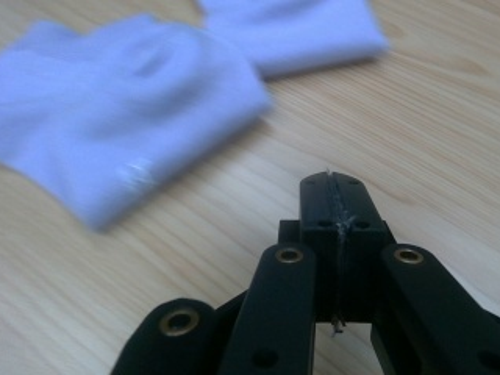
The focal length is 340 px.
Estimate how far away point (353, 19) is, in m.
0.17
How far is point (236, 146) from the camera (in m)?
0.15
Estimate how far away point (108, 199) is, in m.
0.13
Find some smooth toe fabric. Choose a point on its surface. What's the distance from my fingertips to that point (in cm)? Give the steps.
Where the fingertips would meet: at (321, 207), depth ≈ 11.2 cm
Smooth toe fabric: at (99, 108), depth ≈ 14.6 cm
Forward = object depth - fingertip depth = 14.6 - 11.2 = 3.4 cm
Right of the fingertips ≈ -9.4 cm
Down from the fingertips ≈ -4.1 cm
Straight-line distance = √(forward² + right² + down²) = √(3.4² + (-9.4)² + (-4.1)²) = 10.8 cm
